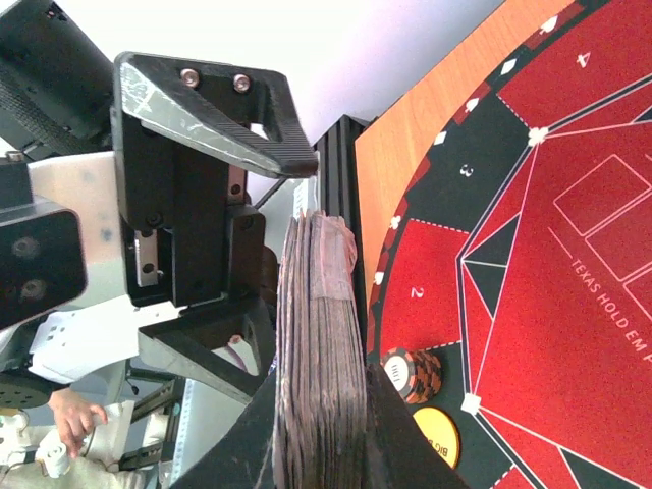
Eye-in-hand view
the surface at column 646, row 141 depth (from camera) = 9.5 in
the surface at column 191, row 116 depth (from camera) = 5.0 in
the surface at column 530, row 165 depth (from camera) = 11.9 in
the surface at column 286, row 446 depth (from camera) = 2.7 in
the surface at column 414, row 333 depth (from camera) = 13.5 in
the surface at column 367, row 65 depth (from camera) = 20.5 in
